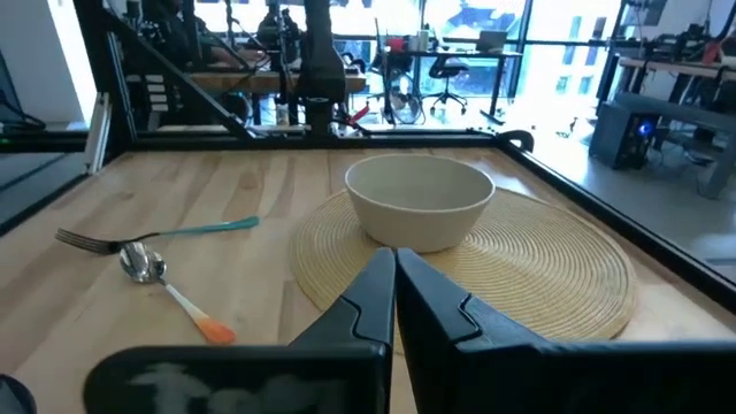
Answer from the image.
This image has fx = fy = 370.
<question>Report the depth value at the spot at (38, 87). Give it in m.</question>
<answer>3.5</answer>
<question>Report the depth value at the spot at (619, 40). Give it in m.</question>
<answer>3.6</answer>
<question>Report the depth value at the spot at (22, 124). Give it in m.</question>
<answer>0.7</answer>
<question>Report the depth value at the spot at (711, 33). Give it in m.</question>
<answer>3.3</answer>
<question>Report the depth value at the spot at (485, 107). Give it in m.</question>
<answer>4.9</answer>
